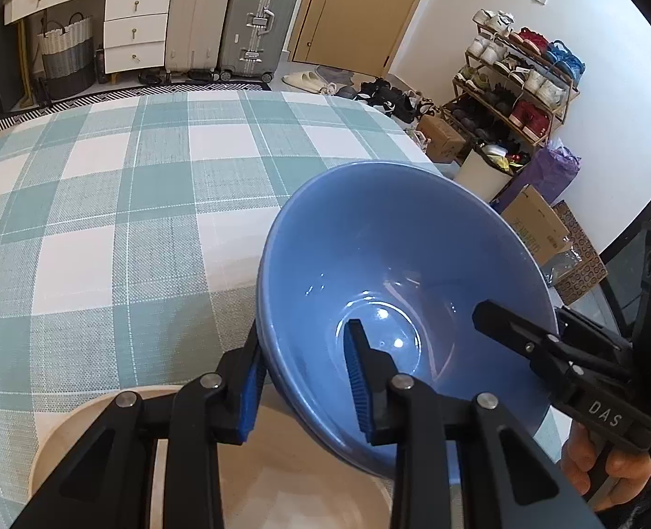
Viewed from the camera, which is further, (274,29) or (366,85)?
(366,85)

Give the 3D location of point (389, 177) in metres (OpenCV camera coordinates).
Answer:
(0.046, -0.062, 0.195)

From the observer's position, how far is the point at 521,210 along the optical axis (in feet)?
4.342

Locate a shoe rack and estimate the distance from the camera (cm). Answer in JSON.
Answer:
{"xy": [519, 81], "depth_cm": 128.3}

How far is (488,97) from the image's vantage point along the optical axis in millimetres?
1612

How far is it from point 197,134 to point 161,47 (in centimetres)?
182.8

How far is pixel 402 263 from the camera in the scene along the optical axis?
224mm

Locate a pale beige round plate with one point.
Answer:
(296,510)

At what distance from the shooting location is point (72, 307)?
17.9 cm

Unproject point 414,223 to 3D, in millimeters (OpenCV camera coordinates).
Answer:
(70, -31, 215)

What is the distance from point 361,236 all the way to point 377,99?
2276 millimetres

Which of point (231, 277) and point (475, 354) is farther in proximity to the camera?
point (231, 277)

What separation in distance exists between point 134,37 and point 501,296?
2263 millimetres

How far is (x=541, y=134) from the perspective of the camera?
1.360 m

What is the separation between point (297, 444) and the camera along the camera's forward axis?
16.6cm

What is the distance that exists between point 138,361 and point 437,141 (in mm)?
2099

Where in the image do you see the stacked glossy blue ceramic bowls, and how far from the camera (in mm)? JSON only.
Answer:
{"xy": [401, 286], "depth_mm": 227}

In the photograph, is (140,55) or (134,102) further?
(140,55)

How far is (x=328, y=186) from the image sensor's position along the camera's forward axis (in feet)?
0.556

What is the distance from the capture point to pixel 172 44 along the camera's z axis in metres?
1.240
